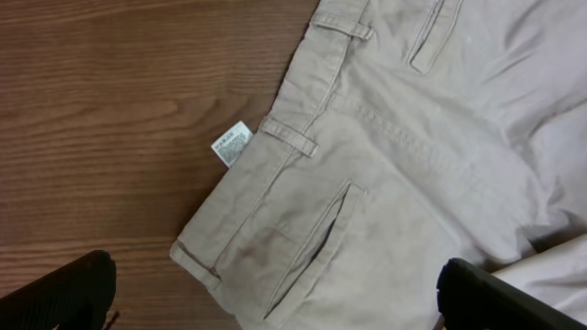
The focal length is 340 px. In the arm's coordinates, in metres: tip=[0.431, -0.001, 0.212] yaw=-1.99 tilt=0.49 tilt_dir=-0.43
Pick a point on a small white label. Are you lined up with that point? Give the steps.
Small white label: pixel (230, 143)
Spot straight below the gripper: (276, 193)
Gap right in the picture ≈ -0.043 m
Gap up in the picture ≈ 0.044 m
Picture right, in the arm's axes = (cos(yaw), sin(yaw)) = (cos(-1.99), sin(-1.99)) = (-0.407, -0.913)
Picture up, in the arm's axes = (-sin(yaw), cos(yaw)) = (0.913, -0.407)
Move = gap right × picture right + gap up × picture up = -0.043 × (-0.407, -0.913) + 0.044 × (0.913, -0.407) = (0.058, 0.021) m
Goal = tip + move = (0.431, -0.001) + (0.058, 0.021) = (0.489, 0.020) m
Length of the move = √(0.058² + 0.021²) = 0.062 m
Lined up (within 0.02 m)? 0.062 ≥ 0.02, so no
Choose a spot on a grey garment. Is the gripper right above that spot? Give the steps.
Grey garment: pixel (427, 157)
Spot straight below the gripper: (276, 193)
Gap right in the picture ≈ 0.138 m
Gap up in the picture ≈ 0.034 m
Picture right, in the arm's axes = (cos(yaw), sin(yaw)) = (cos(-1.99), sin(-1.99)) = (-0.407, -0.913)
Picture up, in the arm's axes = (-sin(yaw), cos(yaw)) = (0.913, -0.407)
Move = gap right × picture right + gap up × picture up = 0.138 × (-0.407, -0.913) + 0.034 × (0.913, -0.407) = (-0.025, -0.140) m
Goal = tip + move = (0.431, -0.001) + (-0.025, -0.140) = (0.406, -0.141) m
Length of the move = √((-0.025)² + (-0.140)²) = 0.142 m
Lined up (within 0.02 m)? 0.142 ≥ 0.02, so no
